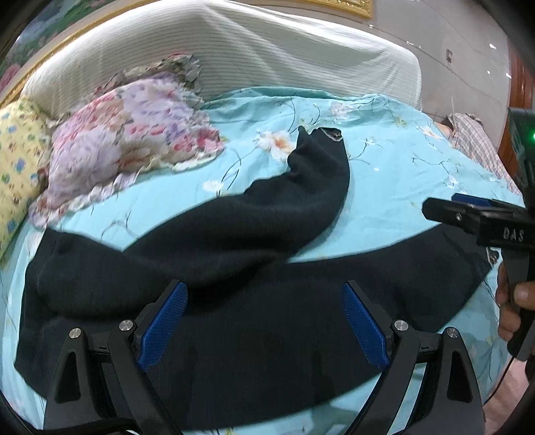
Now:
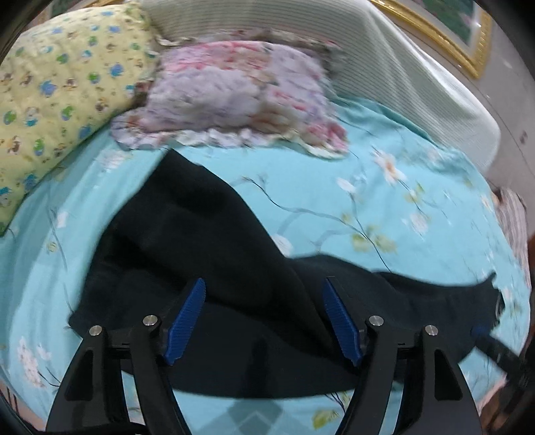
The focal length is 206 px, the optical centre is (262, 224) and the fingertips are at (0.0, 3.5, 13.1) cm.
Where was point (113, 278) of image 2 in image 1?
[33, 330]
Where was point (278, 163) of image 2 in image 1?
[142, 195]
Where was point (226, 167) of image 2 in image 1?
[101, 219]
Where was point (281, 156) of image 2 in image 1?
[146, 186]
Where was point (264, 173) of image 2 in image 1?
[129, 210]
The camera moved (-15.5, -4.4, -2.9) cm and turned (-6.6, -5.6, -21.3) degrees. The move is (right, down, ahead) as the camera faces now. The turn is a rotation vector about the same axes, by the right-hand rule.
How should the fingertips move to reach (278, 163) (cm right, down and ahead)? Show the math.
Match in image 1: (142, 195)
Lens distortion: too large to triangulate
Estimated depth ≈ 32.6 cm
Right of the camera ≈ 2.5 cm
Down from the camera ≈ -10.0 cm
Offset = (right, down, depth) − fingertips = (2.5, -10.0, 32.6) − (0.0, 3.5, 13.1) = (2.5, -13.5, 19.5) cm
Between the fingers? no
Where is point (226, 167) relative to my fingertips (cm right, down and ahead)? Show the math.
Match in image 1: (101, 219)
Lens distortion: too large to triangulate
Estimated depth ≈ 30.5 cm
Right of the camera ≈ -5.6 cm
Down from the camera ≈ -8.8 cm
Offset = (right, down, depth) − fingertips = (-5.6, -8.8, 30.5) − (0.0, 3.5, 13.1) = (-5.6, -12.3, 17.4) cm
Between the fingers? no
